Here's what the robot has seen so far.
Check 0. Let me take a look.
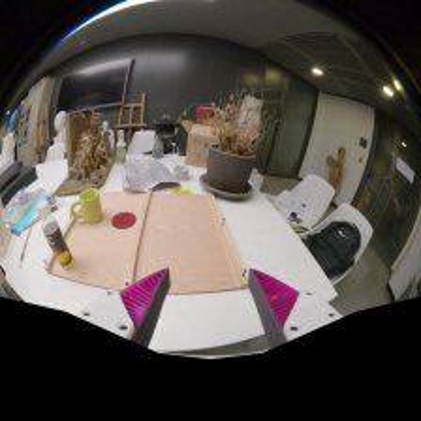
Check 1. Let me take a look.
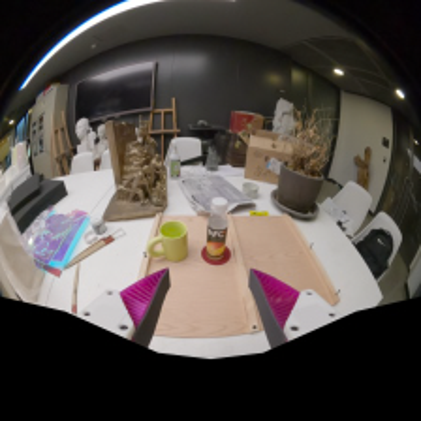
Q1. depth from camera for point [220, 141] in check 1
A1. Looks like 83.3 inches.

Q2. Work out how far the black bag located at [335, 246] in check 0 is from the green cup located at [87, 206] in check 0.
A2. It's about 47.9 inches.

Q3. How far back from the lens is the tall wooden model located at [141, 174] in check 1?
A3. 23.5 inches or so.

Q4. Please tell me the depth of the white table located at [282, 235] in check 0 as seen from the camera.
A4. It's roughly 22.9 inches from the lens.

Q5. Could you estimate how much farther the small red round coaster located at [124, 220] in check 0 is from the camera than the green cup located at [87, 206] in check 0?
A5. 3.6 inches more distance.

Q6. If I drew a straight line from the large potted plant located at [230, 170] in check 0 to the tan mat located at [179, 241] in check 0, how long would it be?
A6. Estimated: 14.9 inches.

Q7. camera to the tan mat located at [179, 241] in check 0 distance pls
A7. That's 18.6 inches.

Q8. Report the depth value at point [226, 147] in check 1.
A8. Approximately 85.0 inches.

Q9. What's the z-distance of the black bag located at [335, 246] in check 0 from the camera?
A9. It's about 29.9 inches away.

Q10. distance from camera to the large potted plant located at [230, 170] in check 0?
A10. I'd say 26.9 inches.

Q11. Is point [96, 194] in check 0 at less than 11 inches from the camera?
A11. no

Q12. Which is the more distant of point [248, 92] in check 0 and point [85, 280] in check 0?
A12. The farther one is point [248, 92] in check 0.

